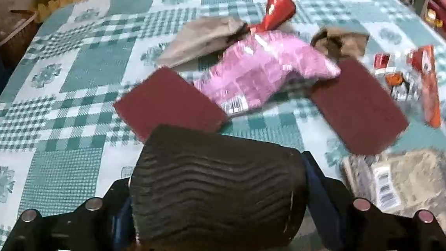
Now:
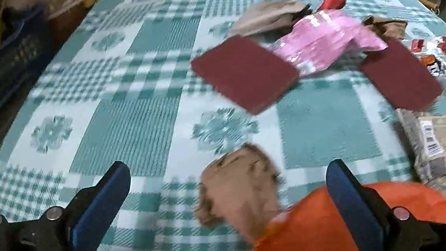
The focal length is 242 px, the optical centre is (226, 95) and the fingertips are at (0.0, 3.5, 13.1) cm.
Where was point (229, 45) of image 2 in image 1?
[154, 82]
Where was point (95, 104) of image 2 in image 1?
[31, 154]
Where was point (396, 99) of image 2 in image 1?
[348, 138]
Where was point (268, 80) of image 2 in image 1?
[192, 124]
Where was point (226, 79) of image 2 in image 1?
[149, 123]
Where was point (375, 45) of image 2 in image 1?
[325, 71]
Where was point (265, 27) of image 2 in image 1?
[196, 54]
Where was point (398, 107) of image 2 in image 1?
[349, 147]
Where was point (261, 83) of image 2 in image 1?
[184, 127]
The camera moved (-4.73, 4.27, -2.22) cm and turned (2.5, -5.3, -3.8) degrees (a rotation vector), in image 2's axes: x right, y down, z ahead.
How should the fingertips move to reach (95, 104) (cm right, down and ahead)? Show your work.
Match in image 1: (31, 154)
Lens distortion: too large to triangulate
Estimated depth ≈ 20.2 cm
Right of the camera ≈ -12.2 cm
Down from the camera ≈ 0.8 cm
From the fingertips = (right, down, depth) - fingertips = (-12.2, 0.8, 20.2) - (0.0, 3.5, 13.1) = (-12.2, -2.7, 7.1) cm
Would closing now pinch that exact spot? no
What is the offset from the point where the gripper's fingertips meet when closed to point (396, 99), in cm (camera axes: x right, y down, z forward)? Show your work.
Match in image 1: (348, 138)
Lens distortion: significant, but it mostly cancels in the depth
Without the rotation = (348, 138) rotated by (-2.5, 5.3, 3.8) degrees = (375, 161)
Parallax in y = 161 - 99 = 62 px
Pixels from centre = 161 - 95 = 66 px
Depth = (focal length * move down - pixels from centre * move ahead) / parallax = (242 * 4.27 - 66 * (-2.22)) / 62 = (1033.34 - (-146.52)) / 62 = 1179.86 / 62 = 19.0 cm
Right of the camera ≈ 16.3 cm
Down from the camera ≈ 0.4 cm
From the fingertips = (right, down, depth) - fingertips = (16.3, 0.4, 19.0) - (0.0, 3.5, 13.1) = (16.3, -3.1, 5.9) cm
Would closing now pinch that exact spot? no
